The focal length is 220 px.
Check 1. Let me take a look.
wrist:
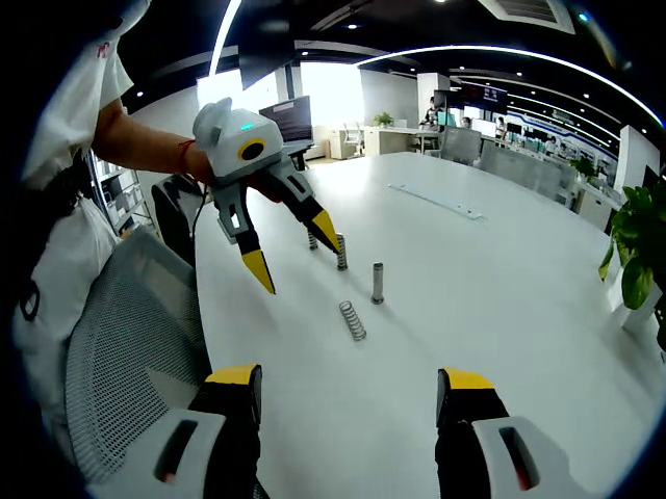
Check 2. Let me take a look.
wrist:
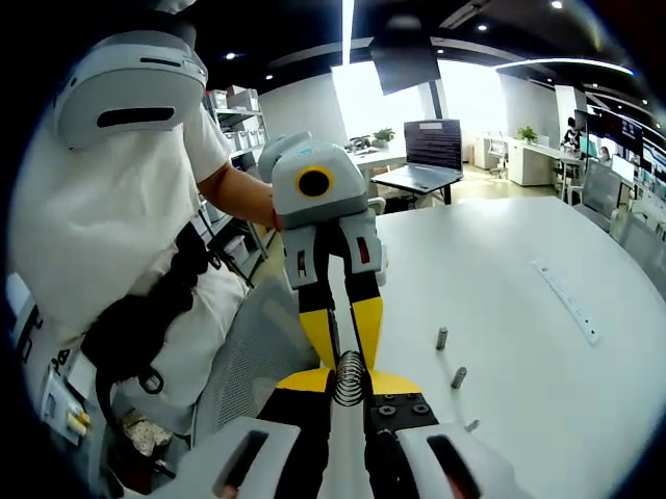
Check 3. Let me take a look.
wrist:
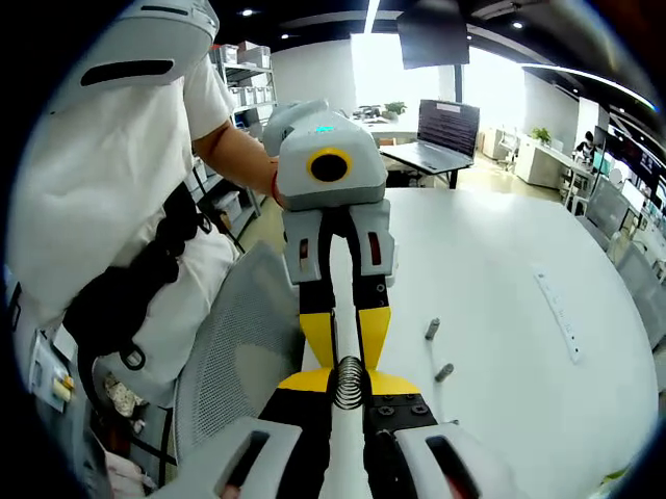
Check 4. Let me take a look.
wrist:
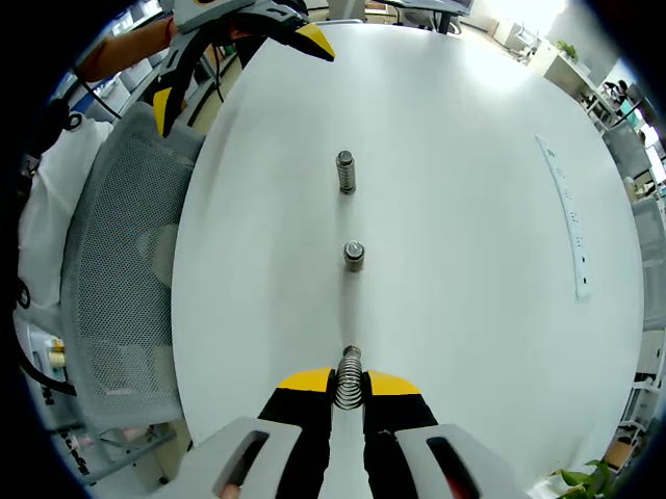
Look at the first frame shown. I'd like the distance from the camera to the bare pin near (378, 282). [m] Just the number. 0.255
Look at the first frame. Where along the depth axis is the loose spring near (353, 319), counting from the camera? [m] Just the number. 0.252
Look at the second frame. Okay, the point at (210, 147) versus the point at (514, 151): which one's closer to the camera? point at (210, 147)
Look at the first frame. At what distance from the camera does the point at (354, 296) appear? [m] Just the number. 0.288
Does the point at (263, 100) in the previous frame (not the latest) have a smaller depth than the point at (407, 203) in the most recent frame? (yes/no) No
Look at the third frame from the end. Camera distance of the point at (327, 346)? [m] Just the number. 0.136
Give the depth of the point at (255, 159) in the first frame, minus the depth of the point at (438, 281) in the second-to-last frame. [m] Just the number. -0.262
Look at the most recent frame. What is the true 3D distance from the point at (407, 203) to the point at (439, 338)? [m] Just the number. 0.139
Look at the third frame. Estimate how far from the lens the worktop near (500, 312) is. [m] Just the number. 0.365
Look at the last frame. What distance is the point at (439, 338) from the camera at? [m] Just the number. 0.190
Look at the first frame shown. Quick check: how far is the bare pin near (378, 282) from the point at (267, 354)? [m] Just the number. 0.154
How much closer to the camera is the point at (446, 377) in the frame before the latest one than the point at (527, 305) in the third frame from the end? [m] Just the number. 0.050
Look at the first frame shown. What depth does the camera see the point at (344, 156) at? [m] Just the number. 4.212
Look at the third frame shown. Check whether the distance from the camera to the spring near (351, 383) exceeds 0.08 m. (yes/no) Yes
